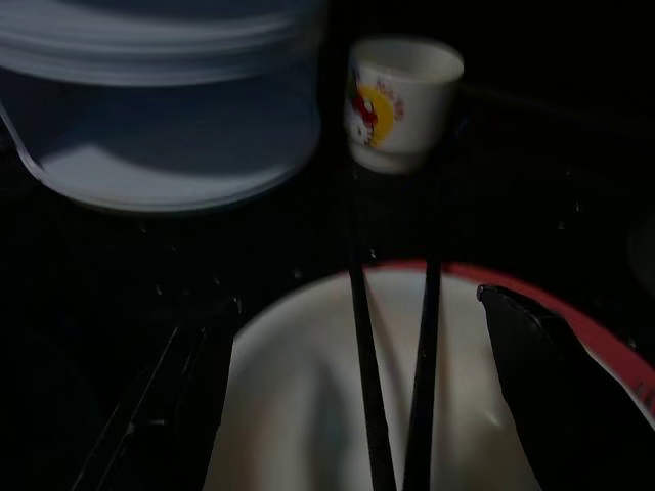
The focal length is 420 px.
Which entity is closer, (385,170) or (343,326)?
(343,326)

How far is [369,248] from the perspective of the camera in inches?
10.10

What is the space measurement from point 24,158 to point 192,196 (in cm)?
11.5

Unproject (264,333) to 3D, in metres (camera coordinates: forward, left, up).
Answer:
(0.163, 0.026, -0.038)

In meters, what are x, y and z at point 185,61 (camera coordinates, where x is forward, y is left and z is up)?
(0.214, 0.075, 0.091)

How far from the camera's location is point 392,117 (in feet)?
1.018

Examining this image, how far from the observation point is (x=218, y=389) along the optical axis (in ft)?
0.297

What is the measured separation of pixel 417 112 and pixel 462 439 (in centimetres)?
22.7

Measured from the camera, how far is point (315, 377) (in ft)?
0.541

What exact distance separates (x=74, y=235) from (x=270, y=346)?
0.537ft

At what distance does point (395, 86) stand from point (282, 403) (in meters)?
0.233

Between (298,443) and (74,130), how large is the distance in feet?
0.895

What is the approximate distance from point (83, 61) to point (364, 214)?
18.1 cm

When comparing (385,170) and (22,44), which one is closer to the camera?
(22,44)

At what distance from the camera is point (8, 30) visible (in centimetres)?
18.8

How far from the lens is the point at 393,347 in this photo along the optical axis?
17.8cm

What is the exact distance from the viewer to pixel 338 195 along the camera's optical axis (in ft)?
0.978

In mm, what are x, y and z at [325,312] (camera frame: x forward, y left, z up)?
(180, 2, -33)

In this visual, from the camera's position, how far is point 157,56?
0.208m

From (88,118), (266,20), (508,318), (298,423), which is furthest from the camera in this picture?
(88,118)

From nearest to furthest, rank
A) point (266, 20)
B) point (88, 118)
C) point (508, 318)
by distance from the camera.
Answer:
point (508, 318) → point (266, 20) → point (88, 118)

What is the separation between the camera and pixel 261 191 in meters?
0.280

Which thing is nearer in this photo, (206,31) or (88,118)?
(206,31)
